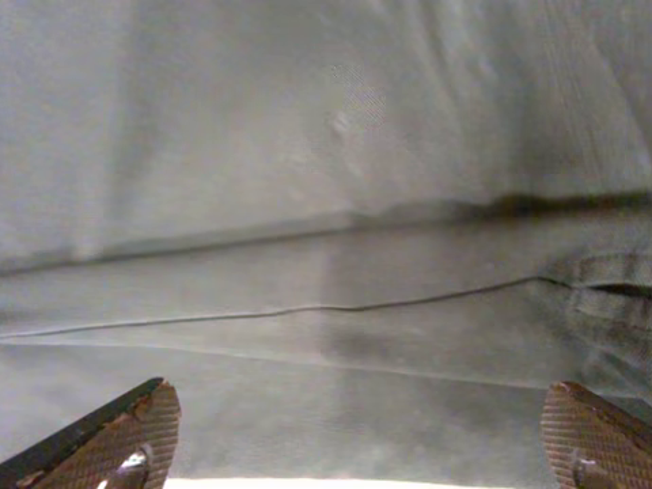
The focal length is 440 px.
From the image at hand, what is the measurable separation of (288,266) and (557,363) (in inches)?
4.60

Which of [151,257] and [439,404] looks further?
[151,257]

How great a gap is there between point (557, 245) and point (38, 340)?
0.277 metres

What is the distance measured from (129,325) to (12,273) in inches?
3.00

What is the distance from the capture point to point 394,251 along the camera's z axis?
0.579 ft

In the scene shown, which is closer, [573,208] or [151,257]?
[573,208]

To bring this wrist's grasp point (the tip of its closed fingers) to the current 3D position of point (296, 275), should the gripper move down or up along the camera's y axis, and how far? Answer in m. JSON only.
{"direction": "up", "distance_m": 0.021}

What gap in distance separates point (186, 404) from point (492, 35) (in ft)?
0.733

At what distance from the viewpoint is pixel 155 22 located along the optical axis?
0.183m

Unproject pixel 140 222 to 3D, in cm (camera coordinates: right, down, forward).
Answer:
(-8.7, -1.1, 21.4)

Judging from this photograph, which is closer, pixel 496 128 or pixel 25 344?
pixel 496 128

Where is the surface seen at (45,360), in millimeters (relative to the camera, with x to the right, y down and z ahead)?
(-162, 68, 268)

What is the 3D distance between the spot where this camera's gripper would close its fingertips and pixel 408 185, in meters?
0.095

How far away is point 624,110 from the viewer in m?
0.136

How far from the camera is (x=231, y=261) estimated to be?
0.668 ft

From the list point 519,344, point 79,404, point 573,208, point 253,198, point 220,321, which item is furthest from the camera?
point 79,404

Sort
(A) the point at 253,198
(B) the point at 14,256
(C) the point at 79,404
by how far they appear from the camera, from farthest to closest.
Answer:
(C) the point at 79,404
(B) the point at 14,256
(A) the point at 253,198

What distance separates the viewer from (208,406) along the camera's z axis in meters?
0.235

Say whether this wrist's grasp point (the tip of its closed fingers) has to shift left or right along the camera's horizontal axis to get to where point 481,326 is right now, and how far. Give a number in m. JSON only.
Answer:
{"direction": "right", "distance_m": 0.056}

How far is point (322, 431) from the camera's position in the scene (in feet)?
0.704

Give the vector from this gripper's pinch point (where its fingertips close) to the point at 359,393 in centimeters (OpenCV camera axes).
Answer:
(0.8, 3.4, 10.7)

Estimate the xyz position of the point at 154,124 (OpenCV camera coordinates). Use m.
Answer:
(-0.074, -0.052, 0.197)

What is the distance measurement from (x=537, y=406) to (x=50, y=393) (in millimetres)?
271

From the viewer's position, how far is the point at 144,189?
20.8 centimetres

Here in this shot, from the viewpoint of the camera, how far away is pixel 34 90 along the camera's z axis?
0.212m

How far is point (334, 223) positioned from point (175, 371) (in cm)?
12.3

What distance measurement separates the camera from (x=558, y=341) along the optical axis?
16.4 cm
